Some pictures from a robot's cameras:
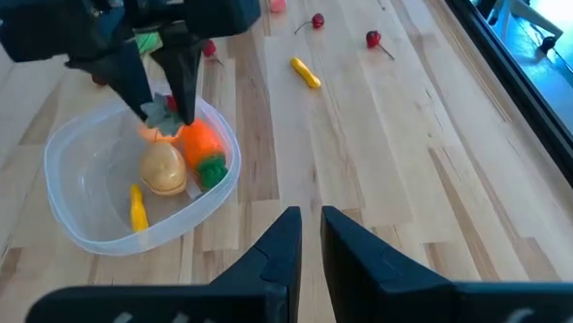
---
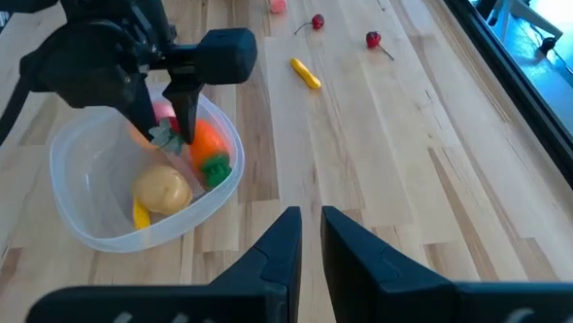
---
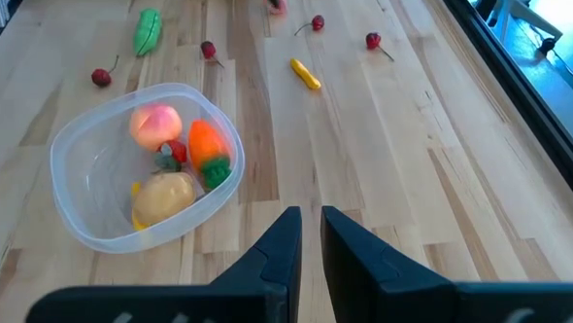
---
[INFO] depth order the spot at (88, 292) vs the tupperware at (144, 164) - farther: the tupperware at (144, 164)
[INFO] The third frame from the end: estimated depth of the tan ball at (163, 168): 308 mm
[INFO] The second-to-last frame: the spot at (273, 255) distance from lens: 69 mm
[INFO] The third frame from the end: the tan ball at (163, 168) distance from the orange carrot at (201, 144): 44 mm
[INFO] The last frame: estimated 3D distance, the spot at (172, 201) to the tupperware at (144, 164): 91 mm
